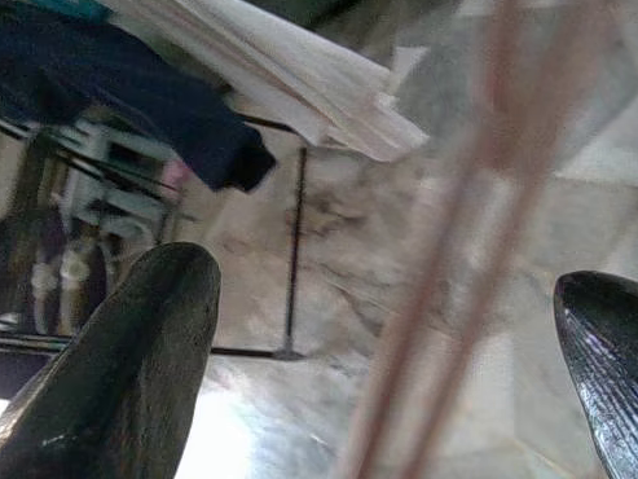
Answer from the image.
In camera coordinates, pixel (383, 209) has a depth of 42.4 in.
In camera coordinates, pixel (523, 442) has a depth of 29.4 in.
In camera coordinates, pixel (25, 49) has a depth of 22.4 in.
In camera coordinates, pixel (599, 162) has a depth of 30.8 in.
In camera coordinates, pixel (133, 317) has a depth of 2.8 in.
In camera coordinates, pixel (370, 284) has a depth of 41.2 in.
